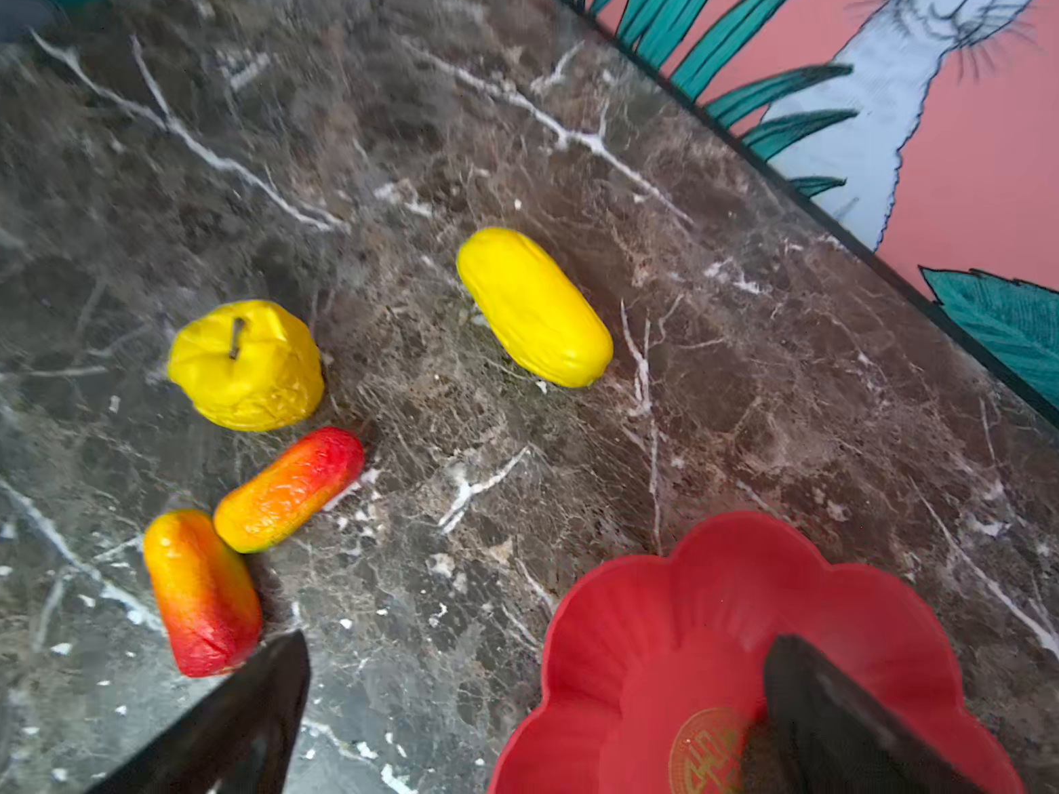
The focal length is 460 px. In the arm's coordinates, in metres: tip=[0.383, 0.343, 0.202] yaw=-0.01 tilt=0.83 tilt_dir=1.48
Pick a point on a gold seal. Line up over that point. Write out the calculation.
Gold seal: pixel (709, 752)
Spot straight below the gripper: (501, 607)
Offset right in the image ≈ 0.118 m
Offset up in the image ≈ -0.071 m
Image right, in the arm's axes = (cos(yaw), sin(yaw)) = (cos(-0.01), sin(-0.01)) = (1.000, -0.010)
Image up, in the arm's axes = (-sin(yaw), cos(yaw)) = (0.010, 1.000)
Move = offset right × image right + offset up × image up = 0.118 × (1.000, -0.010) + (-0.071) × (0.010, 1.000) = (0.117, -0.072) m
New position = tip + move = (0.383, 0.343) + (0.117, -0.072) = (0.500, 0.271) m
Distance to move = √(0.117² + (-0.072)²) = 0.137 m
Lined up before moving (within 0.02 m)? 0.137 ≥ 0.02, so no
